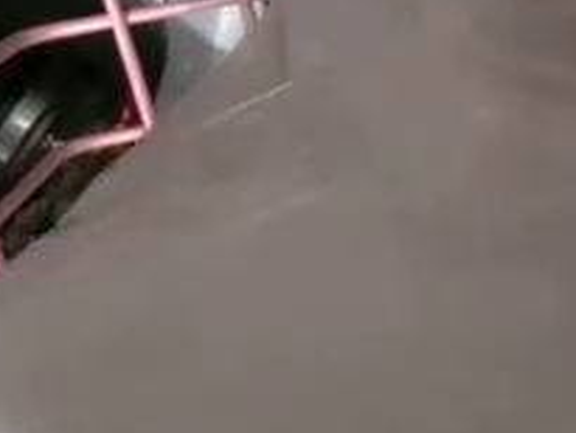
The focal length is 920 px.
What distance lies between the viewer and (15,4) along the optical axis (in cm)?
63.1

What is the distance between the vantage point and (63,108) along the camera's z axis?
2.275 ft

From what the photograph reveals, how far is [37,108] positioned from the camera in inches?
27.16

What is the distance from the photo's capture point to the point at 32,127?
690 millimetres

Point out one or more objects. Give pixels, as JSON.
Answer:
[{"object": "soft film-wrapped pack", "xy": [462, 321]}]

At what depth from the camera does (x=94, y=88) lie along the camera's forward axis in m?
0.687
